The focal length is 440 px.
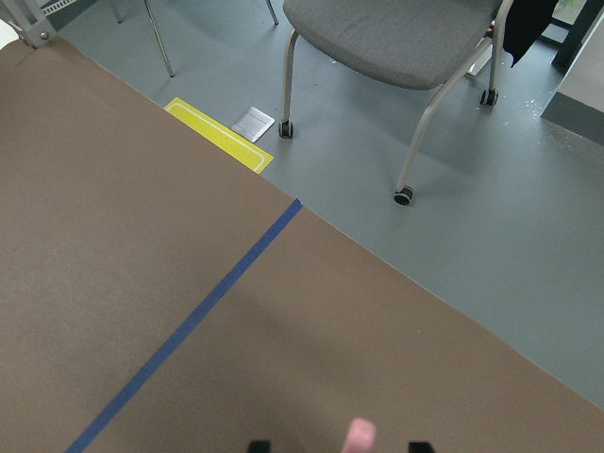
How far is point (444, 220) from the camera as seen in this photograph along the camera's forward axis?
1.30m

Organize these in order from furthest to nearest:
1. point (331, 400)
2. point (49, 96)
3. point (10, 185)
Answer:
1. point (49, 96)
2. point (10, 185)
3. point (331, 400)

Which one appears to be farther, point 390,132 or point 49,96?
point 390,132

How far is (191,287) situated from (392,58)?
0.83 meters

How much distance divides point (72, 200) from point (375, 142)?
116.3 centimetres

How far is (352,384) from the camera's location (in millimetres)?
323

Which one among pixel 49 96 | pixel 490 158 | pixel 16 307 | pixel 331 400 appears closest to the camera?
pixel 331 400

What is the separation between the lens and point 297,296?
0.35 meters

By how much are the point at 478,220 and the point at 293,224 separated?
3.467ft

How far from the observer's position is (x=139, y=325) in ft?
1.16

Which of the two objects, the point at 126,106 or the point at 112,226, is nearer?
the point at 112,226

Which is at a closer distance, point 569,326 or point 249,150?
point 569,326

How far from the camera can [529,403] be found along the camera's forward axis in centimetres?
30.9

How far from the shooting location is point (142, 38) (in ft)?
5.71

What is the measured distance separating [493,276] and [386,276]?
983 millimetres

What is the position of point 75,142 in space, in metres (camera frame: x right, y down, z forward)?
(-0.231, -0.083, 0.442)

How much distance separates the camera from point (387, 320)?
34.2cm

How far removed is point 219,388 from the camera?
329 mm

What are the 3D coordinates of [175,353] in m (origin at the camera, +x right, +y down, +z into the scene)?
(-0.100, 0.101, 0.342)

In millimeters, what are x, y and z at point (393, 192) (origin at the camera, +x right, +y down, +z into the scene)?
(280, -103, 1360)

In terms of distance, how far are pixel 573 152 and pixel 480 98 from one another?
34.2 centimetres

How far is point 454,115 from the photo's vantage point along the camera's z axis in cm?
147.7

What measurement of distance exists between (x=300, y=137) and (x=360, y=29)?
0.48 metres
